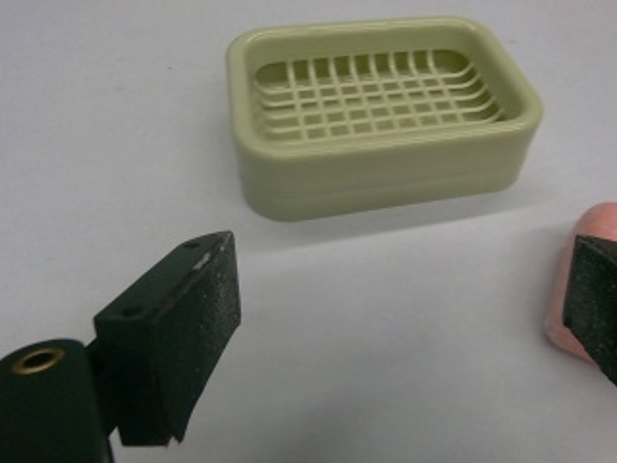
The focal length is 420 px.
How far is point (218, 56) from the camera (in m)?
0.227
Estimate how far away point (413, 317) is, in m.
0.146
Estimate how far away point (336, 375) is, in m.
0.133
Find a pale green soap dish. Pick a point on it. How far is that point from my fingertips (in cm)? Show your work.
Where the fingertips would meet: pixel (396, 259), depth ≈ 11.4 cm
Pale green soap dish: pixel (386, 108), depth ≈ 18.4 cm
Forward = object depth - fingertip depth = 18.4 - 11.4 = 7.0 cm
Right of the fingertips ≈ 0.2 cm
Down from the fingertips ≈ -6.1 cm
Distance = √(forward² + right² + down²) = √(7.0² + 0.2² + (-6.1)²) = 9.3 cm
